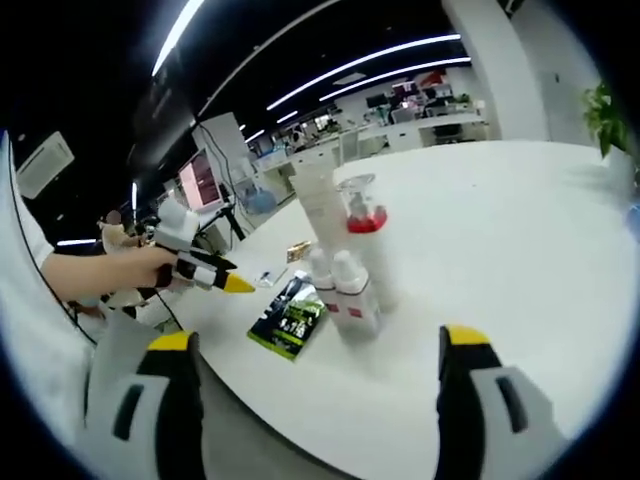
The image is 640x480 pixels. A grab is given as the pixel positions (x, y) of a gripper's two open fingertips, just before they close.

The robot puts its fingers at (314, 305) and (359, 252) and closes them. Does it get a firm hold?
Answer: No

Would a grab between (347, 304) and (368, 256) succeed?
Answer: No

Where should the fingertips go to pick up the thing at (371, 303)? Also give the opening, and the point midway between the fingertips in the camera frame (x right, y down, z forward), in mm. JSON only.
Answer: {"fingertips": [[307, 275], [376, 278]], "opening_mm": 80, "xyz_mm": [21, 39, 208]}

